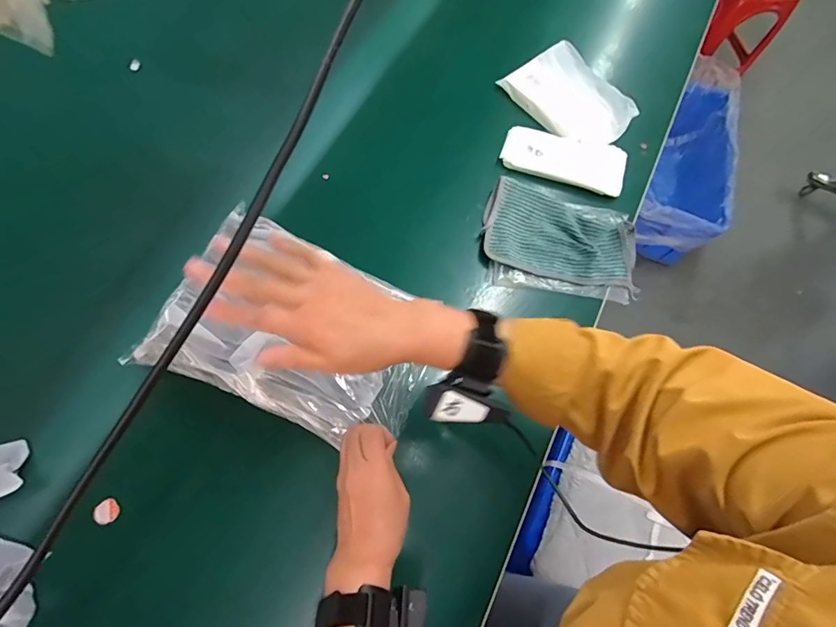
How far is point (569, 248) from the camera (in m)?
0.62
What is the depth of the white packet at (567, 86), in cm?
71.3
